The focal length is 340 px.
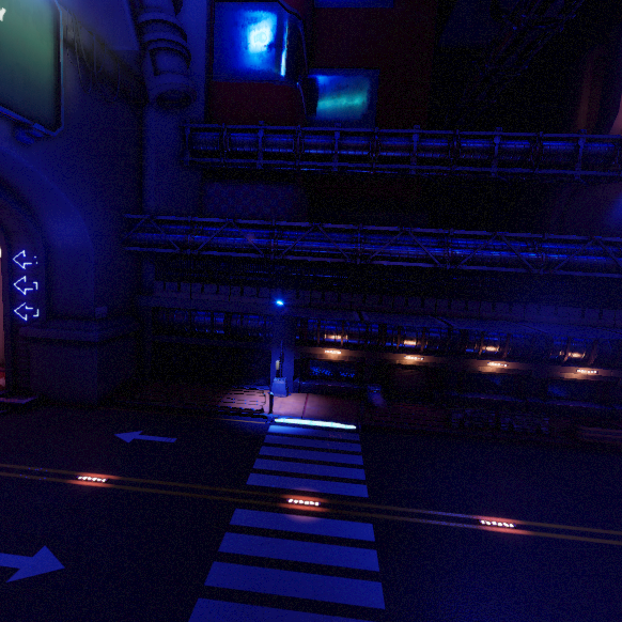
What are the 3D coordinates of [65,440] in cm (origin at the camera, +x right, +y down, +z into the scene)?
(-1085, 574, 1500)

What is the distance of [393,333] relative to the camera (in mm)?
21585

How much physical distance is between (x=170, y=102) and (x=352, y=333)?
17.5 metres

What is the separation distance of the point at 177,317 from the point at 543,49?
59.1 m

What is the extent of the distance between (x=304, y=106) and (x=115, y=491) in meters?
30.7

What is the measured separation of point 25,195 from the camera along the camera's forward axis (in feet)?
52.8

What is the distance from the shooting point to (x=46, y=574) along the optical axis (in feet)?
28.5

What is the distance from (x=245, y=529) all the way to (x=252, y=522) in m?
0.38

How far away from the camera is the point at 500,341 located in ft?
69.5

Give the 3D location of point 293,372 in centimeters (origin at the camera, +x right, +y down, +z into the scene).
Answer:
(-114, 395, 2196)

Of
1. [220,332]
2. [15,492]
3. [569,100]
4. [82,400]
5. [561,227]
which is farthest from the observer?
[569,100]

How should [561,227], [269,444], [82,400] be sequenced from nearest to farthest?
[269,444] < [82,400] < [561,227]

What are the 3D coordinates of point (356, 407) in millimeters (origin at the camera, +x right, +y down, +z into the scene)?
(2681, 5740, 20381)

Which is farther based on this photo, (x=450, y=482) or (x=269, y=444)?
(x=269, y=444)

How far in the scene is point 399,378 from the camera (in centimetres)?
2231

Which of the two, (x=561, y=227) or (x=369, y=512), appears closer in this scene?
(x=369, y=512)

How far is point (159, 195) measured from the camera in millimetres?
22397

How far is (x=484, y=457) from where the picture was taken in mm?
15960

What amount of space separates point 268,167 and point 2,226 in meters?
15.4

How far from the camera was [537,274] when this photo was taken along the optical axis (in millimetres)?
19267

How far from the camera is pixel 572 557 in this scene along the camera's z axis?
413 inches

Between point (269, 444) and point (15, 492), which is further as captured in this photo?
point (269, 444)

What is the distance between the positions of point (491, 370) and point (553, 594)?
13539mm
